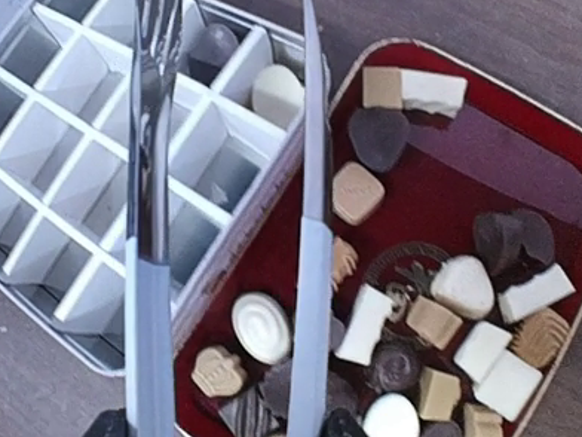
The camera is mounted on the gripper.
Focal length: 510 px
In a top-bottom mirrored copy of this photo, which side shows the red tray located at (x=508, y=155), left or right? right
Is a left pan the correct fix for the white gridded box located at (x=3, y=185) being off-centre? yes
